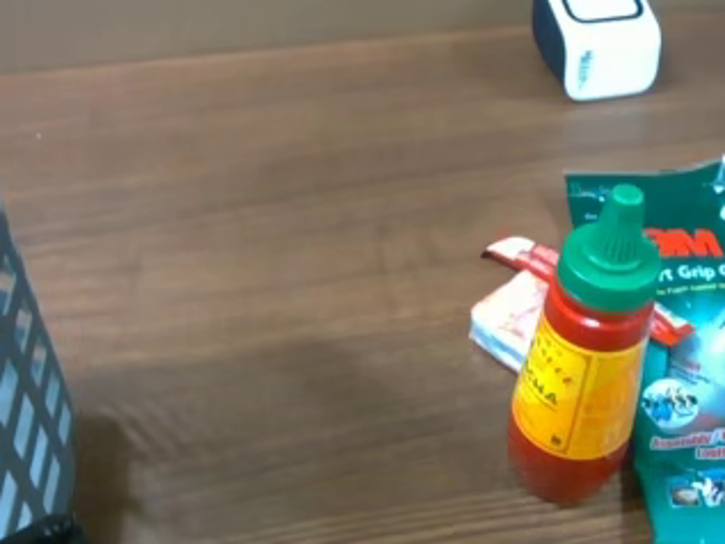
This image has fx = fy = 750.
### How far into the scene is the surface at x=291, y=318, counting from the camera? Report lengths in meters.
0.480 m

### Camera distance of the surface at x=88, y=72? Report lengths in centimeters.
72.2 cm

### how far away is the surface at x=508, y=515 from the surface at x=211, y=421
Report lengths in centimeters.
17.3 cm

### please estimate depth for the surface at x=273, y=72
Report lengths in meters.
0.704 m

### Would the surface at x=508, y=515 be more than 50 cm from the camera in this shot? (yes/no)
no

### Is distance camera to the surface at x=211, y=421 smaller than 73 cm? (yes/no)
yes

